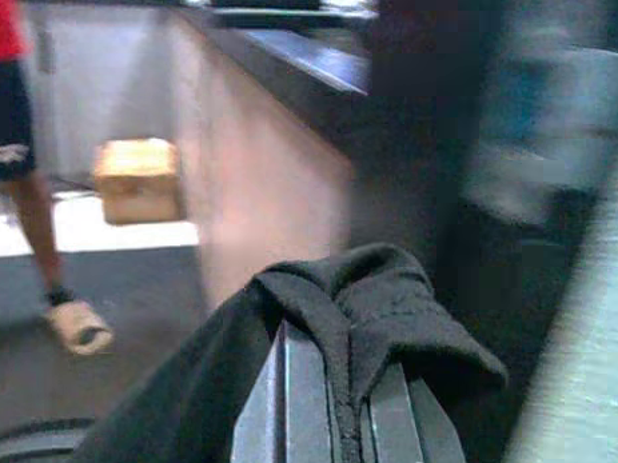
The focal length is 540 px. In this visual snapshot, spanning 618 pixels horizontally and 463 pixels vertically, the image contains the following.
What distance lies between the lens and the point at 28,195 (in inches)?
48.74

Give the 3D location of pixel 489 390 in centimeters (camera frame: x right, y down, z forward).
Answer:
(2.9, 2.6, 9.1)

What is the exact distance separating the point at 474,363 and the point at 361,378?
2.0 centimetres

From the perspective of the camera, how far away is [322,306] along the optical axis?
3.74 inches

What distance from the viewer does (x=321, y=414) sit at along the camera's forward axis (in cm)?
7.2

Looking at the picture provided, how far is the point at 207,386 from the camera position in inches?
3.91

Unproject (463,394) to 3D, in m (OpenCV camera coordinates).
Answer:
(0.026, 0.027, 0.092)

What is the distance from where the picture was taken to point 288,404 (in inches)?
2.89

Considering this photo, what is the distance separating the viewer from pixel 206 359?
103 mm

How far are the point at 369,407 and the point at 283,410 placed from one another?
12 mm

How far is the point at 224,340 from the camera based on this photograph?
10.2 cm

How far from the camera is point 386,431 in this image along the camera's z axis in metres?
0.072

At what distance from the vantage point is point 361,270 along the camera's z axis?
0.116m

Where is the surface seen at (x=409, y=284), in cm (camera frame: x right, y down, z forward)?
(1.9, 1.0, 10.6)

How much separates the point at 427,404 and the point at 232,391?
0.037 m

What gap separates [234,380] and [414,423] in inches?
1.45
